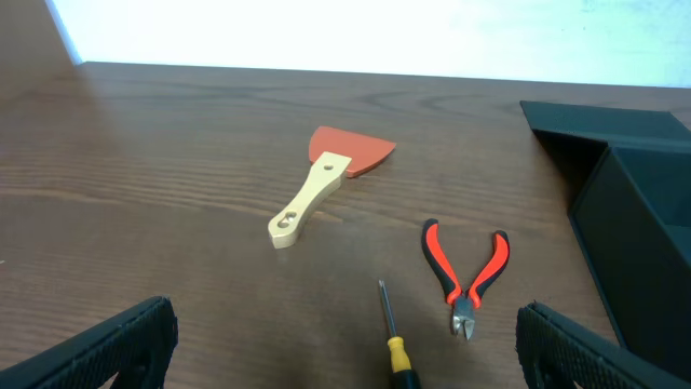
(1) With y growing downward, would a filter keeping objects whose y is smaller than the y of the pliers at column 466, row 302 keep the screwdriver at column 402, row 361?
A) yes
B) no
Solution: B
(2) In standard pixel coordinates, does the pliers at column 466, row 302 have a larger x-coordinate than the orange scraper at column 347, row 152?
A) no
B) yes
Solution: B
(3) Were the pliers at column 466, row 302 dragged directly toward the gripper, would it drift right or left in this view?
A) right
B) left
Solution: B
